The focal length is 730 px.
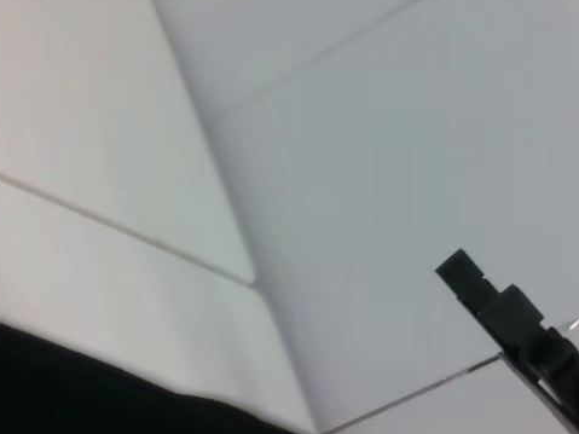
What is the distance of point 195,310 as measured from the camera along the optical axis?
0.581 meters

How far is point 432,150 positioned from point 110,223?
384mm

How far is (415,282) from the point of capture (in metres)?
0.755

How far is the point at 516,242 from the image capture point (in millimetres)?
730

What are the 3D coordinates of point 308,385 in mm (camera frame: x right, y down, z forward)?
(20, 176, 772)

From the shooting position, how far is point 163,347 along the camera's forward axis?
1.637 ft

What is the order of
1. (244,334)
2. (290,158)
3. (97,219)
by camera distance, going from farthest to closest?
(290,158) > (244,334) > (97,219)

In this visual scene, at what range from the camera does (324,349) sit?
773 mm

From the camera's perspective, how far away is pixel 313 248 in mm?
797

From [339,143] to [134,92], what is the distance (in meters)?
0.234

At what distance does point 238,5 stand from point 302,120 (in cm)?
16.9

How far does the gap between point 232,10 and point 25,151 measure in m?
0.485

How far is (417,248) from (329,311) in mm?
114

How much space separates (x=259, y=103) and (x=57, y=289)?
0.481 meters

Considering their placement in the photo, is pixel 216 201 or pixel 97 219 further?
pixel 216 201

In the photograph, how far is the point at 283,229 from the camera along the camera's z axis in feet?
2.667

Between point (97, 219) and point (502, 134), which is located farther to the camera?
point (502, 134)

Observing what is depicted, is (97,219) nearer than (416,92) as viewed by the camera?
Yes

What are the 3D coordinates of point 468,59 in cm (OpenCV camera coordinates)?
(18.8, -16.5, 77.7)

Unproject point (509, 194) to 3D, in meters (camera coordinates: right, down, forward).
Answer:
(0.219, -0.023, 0.740)

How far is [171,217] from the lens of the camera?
0.629 meters

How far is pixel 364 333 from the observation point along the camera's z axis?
30.03 inches

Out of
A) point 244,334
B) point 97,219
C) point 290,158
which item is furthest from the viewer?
point 290,158
